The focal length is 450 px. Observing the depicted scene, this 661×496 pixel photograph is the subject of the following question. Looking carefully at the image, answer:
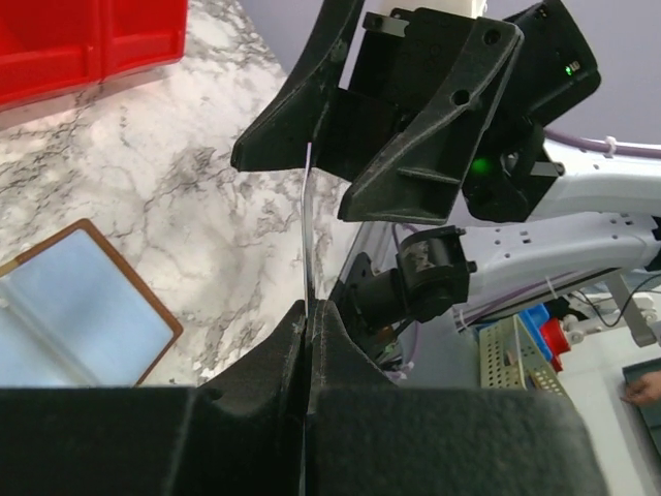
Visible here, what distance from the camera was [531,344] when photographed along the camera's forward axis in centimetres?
88.5

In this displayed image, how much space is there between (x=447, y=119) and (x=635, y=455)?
281.4cm

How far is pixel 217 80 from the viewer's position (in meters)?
0.526

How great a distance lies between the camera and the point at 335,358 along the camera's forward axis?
0.092 metres

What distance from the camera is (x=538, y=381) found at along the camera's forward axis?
885 millimetres

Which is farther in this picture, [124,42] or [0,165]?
[124,42]

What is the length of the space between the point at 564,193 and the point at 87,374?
37.1 cm

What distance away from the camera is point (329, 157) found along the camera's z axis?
273 mm

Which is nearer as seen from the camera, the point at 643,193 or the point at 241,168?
the point at 241,168

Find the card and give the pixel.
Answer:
(305, 226)

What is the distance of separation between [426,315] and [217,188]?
0.259m

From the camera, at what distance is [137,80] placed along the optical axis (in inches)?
16.18

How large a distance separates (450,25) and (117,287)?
25.7cm

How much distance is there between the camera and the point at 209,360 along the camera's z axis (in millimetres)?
341

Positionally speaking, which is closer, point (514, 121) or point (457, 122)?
point (457, 122)

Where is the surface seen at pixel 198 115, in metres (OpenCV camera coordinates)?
(-0.137, -0.138, 0.465)

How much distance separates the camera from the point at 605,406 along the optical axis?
244.9cm

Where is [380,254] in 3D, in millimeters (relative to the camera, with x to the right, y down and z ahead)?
(76, 10, 684)
